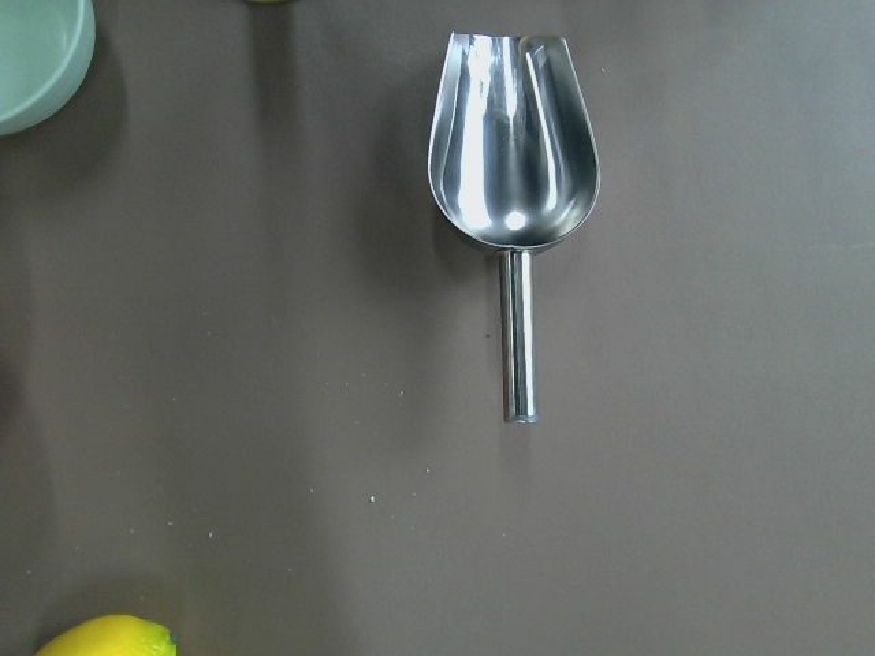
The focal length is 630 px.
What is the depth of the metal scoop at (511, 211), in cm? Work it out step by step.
Real size ≈ 21.4 cm
Edges: (504, 392), (519, 37)
Apparent size = √((519 − 504)² + (392 − 37)²) = 355 px
Depth = focal length × real size ÷ apparent size = 630 × 21.4 ÷ 355 = 38.0 cm
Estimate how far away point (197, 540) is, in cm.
37.1
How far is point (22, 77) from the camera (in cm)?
37.1
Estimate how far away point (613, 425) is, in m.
0.388
